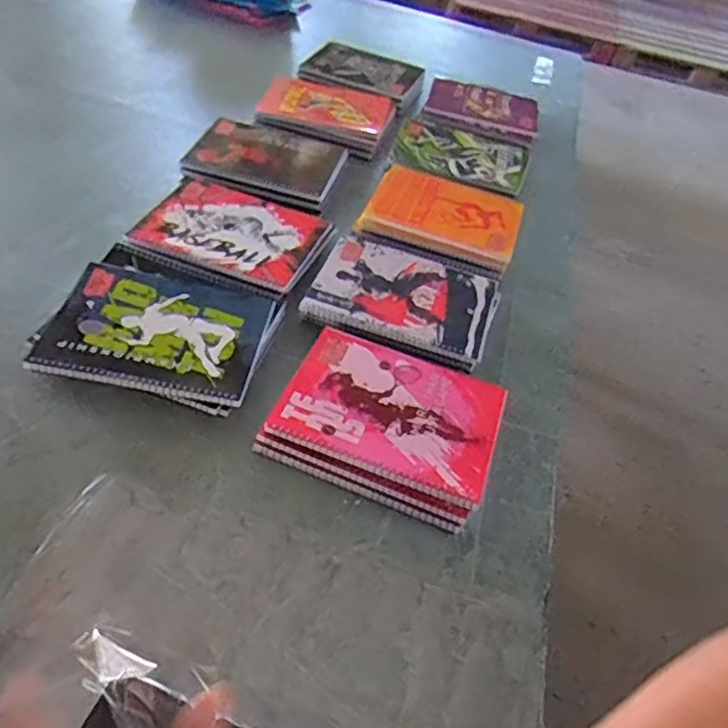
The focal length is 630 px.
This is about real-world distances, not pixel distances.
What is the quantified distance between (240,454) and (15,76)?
971 millimetres

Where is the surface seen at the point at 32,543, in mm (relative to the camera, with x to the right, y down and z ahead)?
(-251, 136, 480)

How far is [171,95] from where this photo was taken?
1.076m

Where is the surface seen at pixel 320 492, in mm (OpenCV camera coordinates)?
(-38, 112, 555)

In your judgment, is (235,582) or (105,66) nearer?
(235,582)

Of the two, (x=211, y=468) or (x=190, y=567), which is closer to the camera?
(x=190, y=567)

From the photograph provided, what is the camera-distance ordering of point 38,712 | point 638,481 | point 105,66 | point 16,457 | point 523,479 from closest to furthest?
point 38,712, point 16,457, point 523,479, point 105,66, point 638,481

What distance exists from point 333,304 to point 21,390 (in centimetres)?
31.3

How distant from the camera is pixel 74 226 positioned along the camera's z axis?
790mm

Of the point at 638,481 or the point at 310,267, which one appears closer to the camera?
the point at 310,267

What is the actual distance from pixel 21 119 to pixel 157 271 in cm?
54.4

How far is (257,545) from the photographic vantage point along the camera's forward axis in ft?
1.642

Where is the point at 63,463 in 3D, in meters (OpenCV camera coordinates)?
(-0.251, 0.083, 0.530)

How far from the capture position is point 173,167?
87.8 cm

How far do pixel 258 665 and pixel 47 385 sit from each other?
32.4 centimetres

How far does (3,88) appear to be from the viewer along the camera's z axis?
1093 millimetres

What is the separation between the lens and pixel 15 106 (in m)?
1.051

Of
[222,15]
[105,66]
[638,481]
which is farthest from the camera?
[638,481]

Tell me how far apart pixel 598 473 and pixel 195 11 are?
1644mm

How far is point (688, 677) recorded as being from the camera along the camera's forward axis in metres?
0.327

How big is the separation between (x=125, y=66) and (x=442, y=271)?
838mm

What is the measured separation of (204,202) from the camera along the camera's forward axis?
0.794m

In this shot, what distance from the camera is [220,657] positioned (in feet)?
1.460
